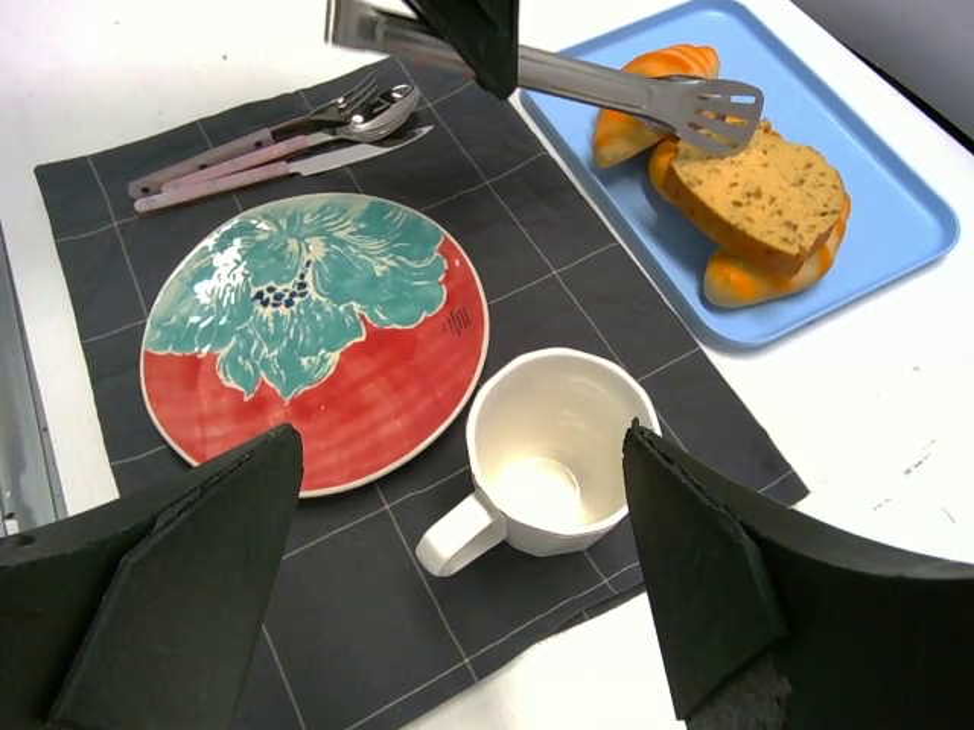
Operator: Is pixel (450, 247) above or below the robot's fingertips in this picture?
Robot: Above
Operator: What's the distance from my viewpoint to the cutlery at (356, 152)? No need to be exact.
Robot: About 0.47 m
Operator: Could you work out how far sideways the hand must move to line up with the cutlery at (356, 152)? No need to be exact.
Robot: Left: 0.10 m
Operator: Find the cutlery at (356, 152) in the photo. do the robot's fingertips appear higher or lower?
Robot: Lower
